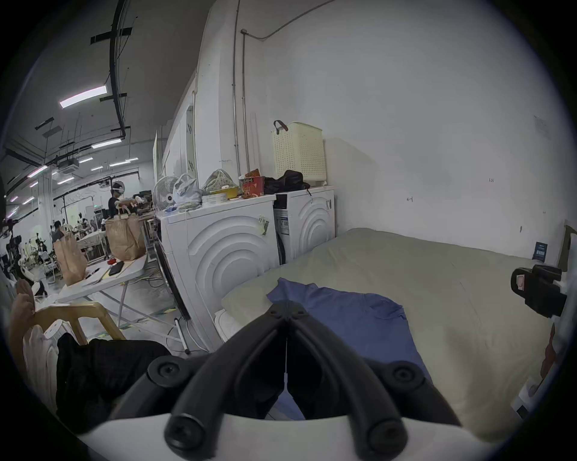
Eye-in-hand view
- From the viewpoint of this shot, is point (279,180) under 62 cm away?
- no
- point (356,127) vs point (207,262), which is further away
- point (356,127)
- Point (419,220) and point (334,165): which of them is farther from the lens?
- point (334,165)
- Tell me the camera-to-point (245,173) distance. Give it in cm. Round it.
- ~167 cm
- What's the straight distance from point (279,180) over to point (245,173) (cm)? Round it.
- ~79 cm
